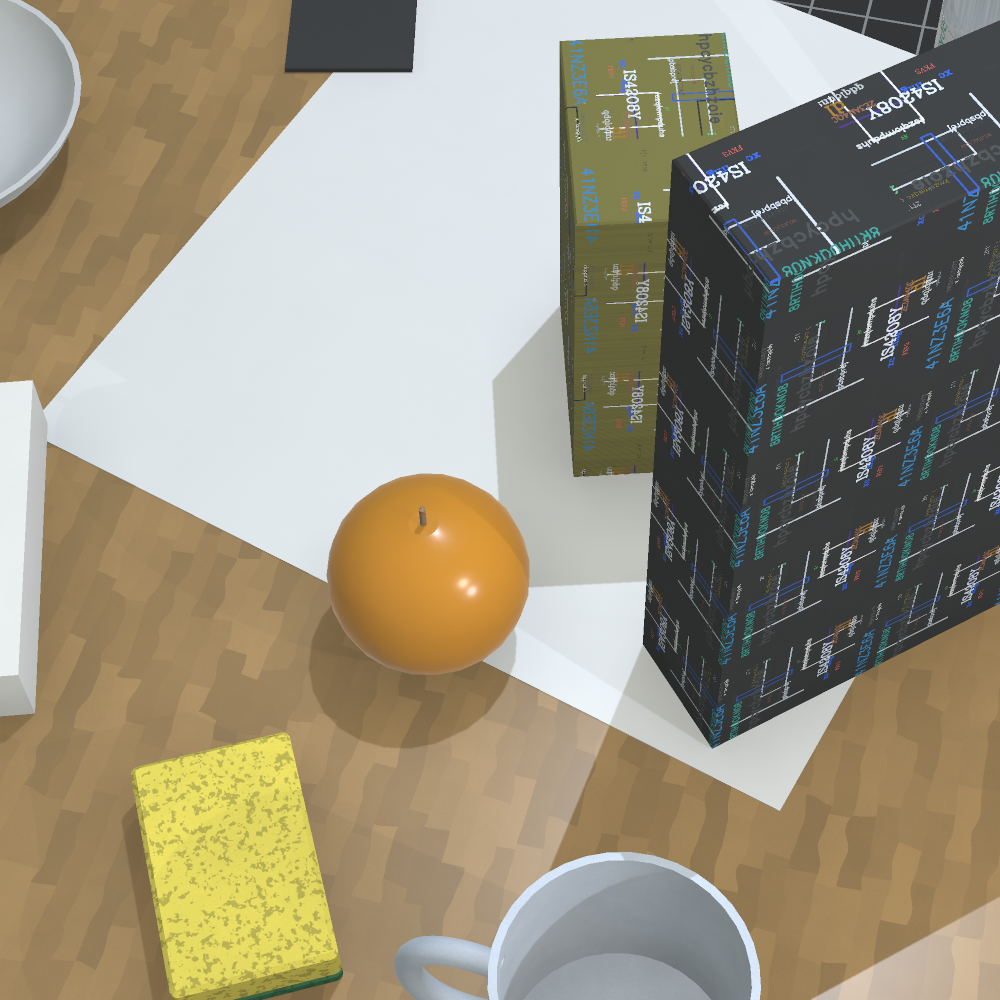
the sponge seen at (235, 873) / the box seen at (625, 224) distance: 0.281 metres
the sponge seen at (235, 873) depth: 0.805 metres
the point at (858, 531) observed depth: 0.768 metres
the box seen at (625, 224) depth (from camera): 0.792 metres
nearer the camera, the point at (588, 981) or the point at (347, 59): the point at (588, 981)
